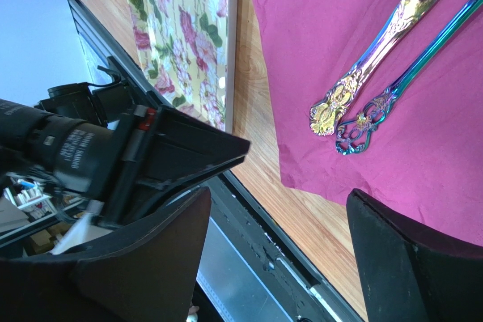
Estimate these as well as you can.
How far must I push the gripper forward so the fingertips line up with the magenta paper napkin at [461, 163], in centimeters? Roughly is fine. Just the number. 2
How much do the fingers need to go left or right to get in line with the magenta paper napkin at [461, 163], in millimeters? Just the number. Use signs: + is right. +104
